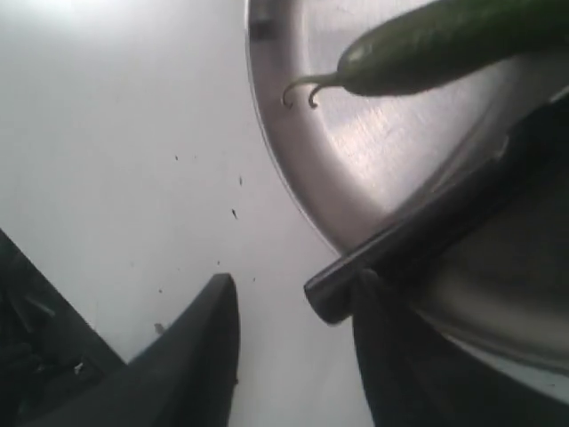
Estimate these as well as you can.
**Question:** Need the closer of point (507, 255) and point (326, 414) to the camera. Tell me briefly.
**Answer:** Point (507, 255) is nearer the lens.

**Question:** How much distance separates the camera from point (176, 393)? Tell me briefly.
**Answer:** Its depth is about 6.8 cm.

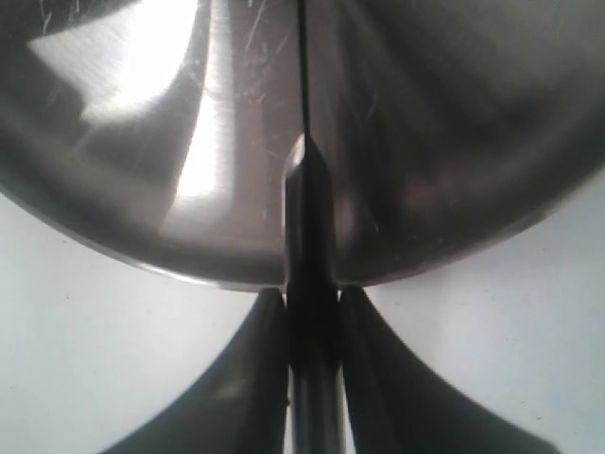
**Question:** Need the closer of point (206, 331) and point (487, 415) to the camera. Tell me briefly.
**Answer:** Point (487, 415) is nearer the lens.

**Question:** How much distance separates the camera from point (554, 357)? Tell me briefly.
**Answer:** Its depth is about 16.6 cm.

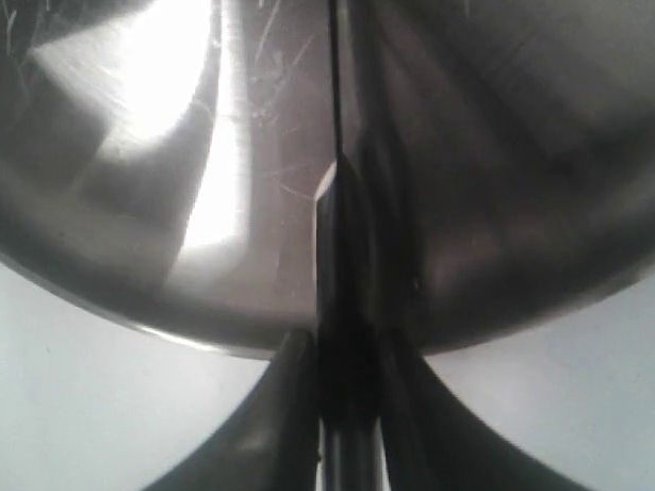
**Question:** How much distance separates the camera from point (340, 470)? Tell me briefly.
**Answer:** Its depth is about 10.2 cm.

